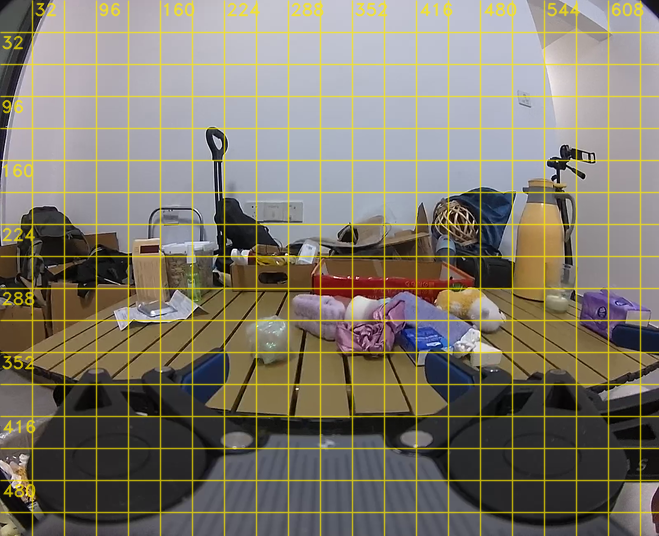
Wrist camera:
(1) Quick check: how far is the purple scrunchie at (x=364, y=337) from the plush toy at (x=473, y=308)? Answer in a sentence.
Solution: The vector from the purple scrunchie at (x=364, y=337) to the plush toy at (x=473, y=308) has a length of 0.234 metres.
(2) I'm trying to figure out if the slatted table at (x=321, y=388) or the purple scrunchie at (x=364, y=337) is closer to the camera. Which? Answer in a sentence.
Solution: Of the slatted table at (x=321, y=388) and the purple scrunchie at (x=364, y=337), the camera is closer to the slatted table.
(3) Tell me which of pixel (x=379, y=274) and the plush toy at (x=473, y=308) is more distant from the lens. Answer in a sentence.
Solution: Between the plush toy at (x=473, y=308) and pixel (x=379, y=274), the one that lies farther from the camera is pixel (x=379, y=274).
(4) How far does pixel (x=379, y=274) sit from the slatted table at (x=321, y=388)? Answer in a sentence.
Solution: A string stretched from the slatted table at (x=321, y=388) to pixel (x=379, y=274) would measure 0.512 metres.
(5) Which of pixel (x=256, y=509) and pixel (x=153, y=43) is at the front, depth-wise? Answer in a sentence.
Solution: Of pixel (x=153, y=43) and pixel (x=256, y=509), the one nearer the lens is pixel (x=256, y=509).
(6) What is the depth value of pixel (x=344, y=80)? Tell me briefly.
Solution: The z-distance from the camera to pixel (x=344, y=80) is 1.200 metres.
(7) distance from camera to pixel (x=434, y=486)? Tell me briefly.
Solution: Pixel (x=434, y=486) is at a depth of 0.044 metres.
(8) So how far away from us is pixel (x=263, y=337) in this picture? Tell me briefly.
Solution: The camera depth at pixel (x=263, y=337) is 0.365 metres.
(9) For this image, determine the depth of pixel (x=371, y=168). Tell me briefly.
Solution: From the lens, pixel (x=371, y=168) is about 1.280 metres away.
